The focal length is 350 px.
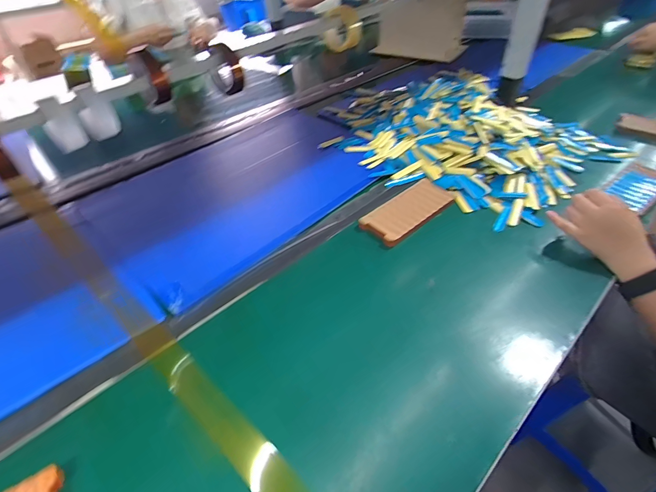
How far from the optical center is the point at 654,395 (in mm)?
558

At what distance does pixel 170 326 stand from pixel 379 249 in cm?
32.5

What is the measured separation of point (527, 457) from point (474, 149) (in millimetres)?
797

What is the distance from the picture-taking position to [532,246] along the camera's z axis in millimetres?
571

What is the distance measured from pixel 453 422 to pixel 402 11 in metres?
1.263

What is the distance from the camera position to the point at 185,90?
1.645 meters

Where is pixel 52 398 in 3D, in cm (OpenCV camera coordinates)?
(-33.0, 18.3, 42.1)

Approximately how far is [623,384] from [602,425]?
0.576 m

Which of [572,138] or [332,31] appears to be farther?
[332,31]

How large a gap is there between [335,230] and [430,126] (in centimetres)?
36.6

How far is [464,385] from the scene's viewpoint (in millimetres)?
547

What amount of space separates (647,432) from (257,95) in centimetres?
145.1

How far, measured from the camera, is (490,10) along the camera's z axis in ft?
4.308

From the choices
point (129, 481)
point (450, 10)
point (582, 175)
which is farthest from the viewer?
point (450, 10)

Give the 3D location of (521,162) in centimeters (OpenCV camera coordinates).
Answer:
(36.7, -15.8, 66.5)

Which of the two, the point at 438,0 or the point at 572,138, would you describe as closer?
the point at 572,138

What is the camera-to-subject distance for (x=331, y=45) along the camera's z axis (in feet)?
3.224

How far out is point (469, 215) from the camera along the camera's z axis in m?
0.623

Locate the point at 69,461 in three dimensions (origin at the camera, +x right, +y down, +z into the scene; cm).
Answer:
(-25.6, 21.3, 34.8)

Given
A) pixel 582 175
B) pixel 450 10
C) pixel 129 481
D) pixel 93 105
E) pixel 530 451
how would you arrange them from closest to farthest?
pixel 129 481, pixel 93 105, pixel 582 175, pixel 530 451, pixel 450 10

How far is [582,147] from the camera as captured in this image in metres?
0.755

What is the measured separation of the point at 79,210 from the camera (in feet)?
2.116
